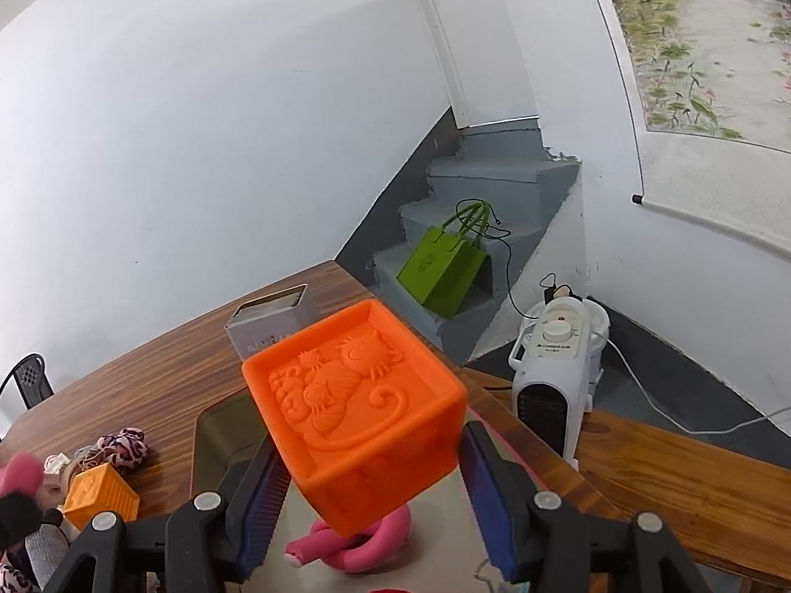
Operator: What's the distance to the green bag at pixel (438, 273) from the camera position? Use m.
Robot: Roughly 1.119 meters from the viewpoint.
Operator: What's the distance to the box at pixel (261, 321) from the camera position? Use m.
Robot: Roughly 0.436 meters from the viewpoint.
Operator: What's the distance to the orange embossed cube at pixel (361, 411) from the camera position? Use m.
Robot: Roughly 0.099 meters from the viewpoint.
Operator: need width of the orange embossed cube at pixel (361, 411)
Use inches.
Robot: Something like 2.0 inches.
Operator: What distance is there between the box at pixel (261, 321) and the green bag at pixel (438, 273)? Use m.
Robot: That's roughly 0.779 meters.
